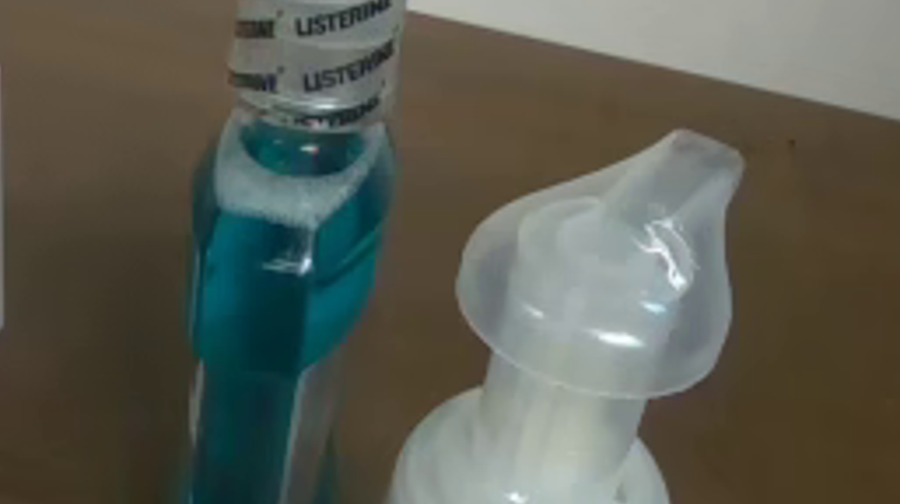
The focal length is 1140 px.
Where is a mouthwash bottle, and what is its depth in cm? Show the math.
Position in the image: (299, 169)
Edge pixels: (195, 284), (357, 314)
Apparent size = sqrt((357 - 195)**2 + (314 - 284)**2) = 165 px
Actual size ~ 3.1 cm
Depth = focal length * actual size / apparent size = 1140 * 3.1 / 165 = 21.4 cm
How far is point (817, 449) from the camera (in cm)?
37.1
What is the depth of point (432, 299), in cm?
41.0
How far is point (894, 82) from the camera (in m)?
0.596
